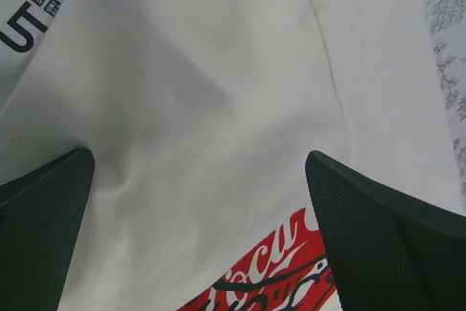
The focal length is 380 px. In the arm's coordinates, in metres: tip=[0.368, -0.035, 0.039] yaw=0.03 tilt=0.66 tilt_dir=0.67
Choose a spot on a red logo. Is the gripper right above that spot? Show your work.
Red logo: pixel (275, 289)
Where the gripper would land: (174, 135)
Error right in the image ≈ 0.090 m
Error up in the image ≈ -0.178 m
Image right, in the arm's axes = (cos(yaw), sin(yaw)) = (cos(0.03), sin(0.03)) = (1.000, 0.030)
Image up, in the arm's axes = (-sin(yaw), cos(yaw)) = (-0.030, 1.000)
Move = error right · image right + error up · image up = 0.090 · (1.000, 0.030) + (-0.178) · (-0.030, 1.000) = (0.095, -0.175) m
Target = tip + move = (0.368, -0.035) + (0.095, -0.175) = (0.463, -0.210) m
Length of the move = √(0.095² + (-0.175)²) = 0.199 m
Lined up (within 0.02 m)? 0.199 ≥ 0.02, so no
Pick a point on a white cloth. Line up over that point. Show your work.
White cloth: pixel (237, 31)
Where the gripper would land: (174, 135)
Error right in the image ≈ 0.034 m
Error up in the image ≈ 0.040 m
Image right, in the arm's axes = (cos(yaw), sin(yaw)) = (cos(0.03), sin(0.03)) = (1.000, 0.030)
Image up, in the arm's axes = (-sin(yaw), cos(yaw)) = (-0.030, 1.000)
Move = error right · image right + error up · image up = 0.034 · (1.000, 0.030) + 0.040 · (-0.030, 1.000) = (0.033, 0.041) m
Target = tip + move = (0.368, -0.035) + (0.033, 0.041) = (0.401, 0.006) m
Length of the move = √(0.033² + 0.041²) = 0.053 m
Already lined up (within 0.02 m)? 0.053 ≥ 0.02, so no
